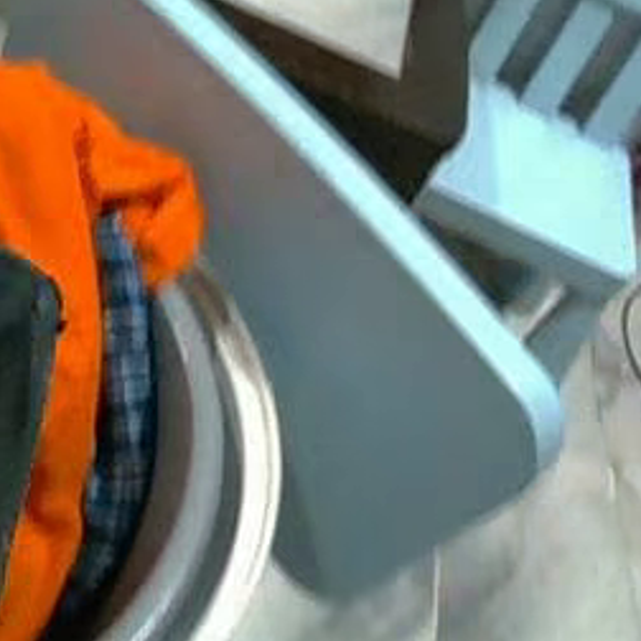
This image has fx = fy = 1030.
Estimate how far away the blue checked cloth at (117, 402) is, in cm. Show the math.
Physical span ~ 15.2 cm
Edge pixels: (97, 598), (134, 251)
Apparent span = sqrt((134 - 97)**2 + (598 - 251)**2) = 349 px
Distance = focal length * physical span / apparent span = 1030 * 15.2 / 349 = 44.9 cm
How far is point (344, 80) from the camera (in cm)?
91.1
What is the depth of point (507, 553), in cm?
120.8
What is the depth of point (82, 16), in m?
0.541
